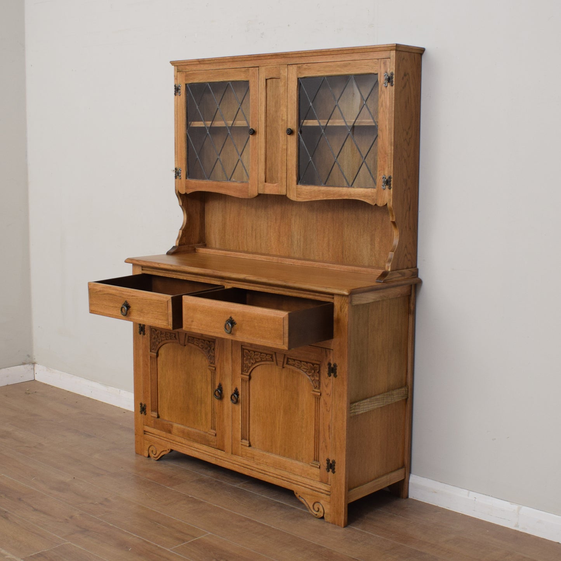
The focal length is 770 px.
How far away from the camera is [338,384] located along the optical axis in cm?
284

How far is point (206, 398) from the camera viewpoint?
333 cm

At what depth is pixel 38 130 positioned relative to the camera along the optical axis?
15.3ft

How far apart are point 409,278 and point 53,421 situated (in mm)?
2138

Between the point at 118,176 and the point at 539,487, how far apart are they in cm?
267

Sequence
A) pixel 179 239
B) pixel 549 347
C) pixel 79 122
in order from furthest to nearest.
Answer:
pixel 79 122 > pixel 179 239 > pixel 549 347

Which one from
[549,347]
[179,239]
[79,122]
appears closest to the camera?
[549,347]

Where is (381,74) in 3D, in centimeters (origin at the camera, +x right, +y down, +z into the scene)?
(37, -75, 282)

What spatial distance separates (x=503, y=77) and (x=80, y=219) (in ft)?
8.66

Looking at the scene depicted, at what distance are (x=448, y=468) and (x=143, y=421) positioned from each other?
1.41 metres

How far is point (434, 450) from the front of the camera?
3.11 meters

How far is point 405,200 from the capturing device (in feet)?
9.71

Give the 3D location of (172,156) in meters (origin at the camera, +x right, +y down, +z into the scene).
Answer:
(-0.55, -0.64, 3.96)

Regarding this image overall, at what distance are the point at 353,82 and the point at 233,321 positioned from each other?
3.28 ft

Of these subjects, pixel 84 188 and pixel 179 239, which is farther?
pixel 84 188

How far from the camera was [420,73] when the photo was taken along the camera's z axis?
2.95 m

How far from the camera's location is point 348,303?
9.07 ft

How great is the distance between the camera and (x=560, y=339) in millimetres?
2723

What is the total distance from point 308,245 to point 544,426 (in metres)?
1.22

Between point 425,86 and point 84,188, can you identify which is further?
point 84,188

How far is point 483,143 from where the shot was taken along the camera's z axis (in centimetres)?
284

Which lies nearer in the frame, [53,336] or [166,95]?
[166,95]

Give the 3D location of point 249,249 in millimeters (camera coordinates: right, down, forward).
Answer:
(-146, -143, 3602)
